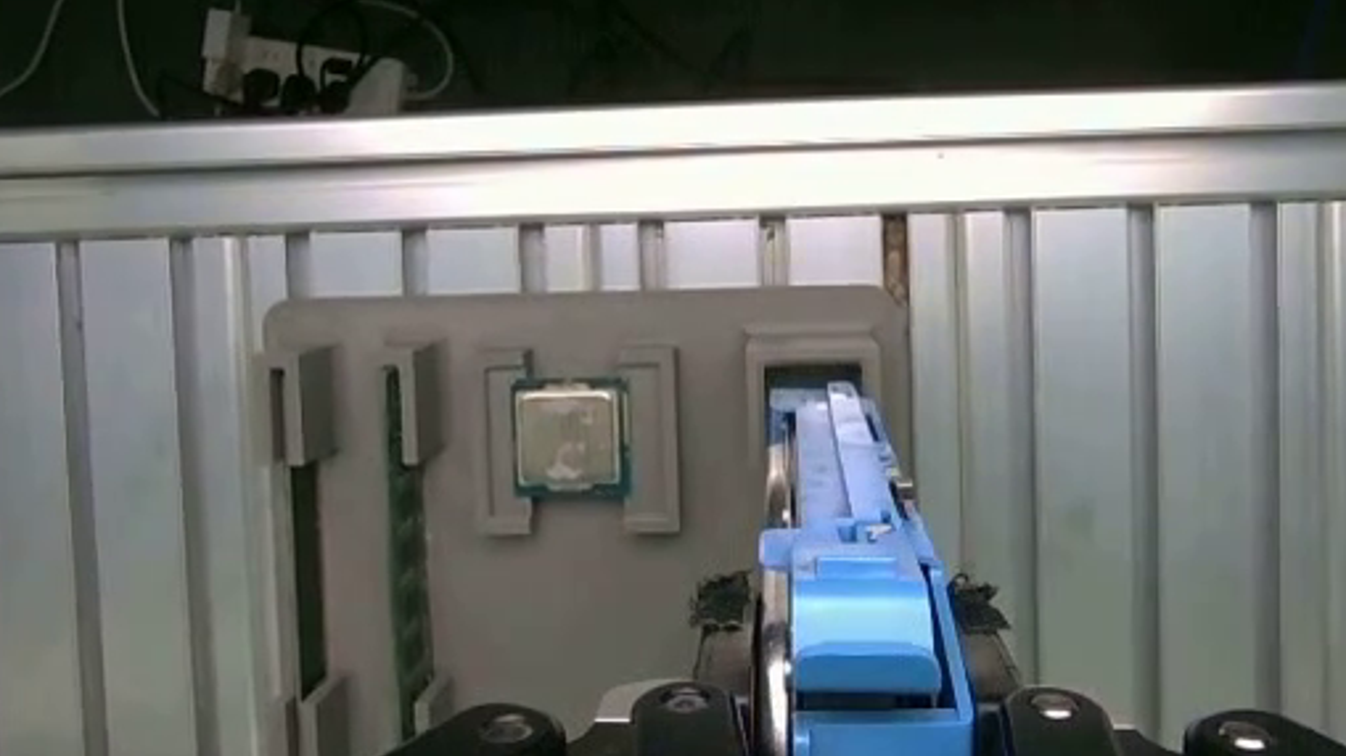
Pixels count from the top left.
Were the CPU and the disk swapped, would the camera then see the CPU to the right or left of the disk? right
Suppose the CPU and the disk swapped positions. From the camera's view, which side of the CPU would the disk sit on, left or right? left
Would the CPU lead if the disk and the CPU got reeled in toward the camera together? no
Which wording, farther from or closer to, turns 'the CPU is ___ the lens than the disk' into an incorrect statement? closer to
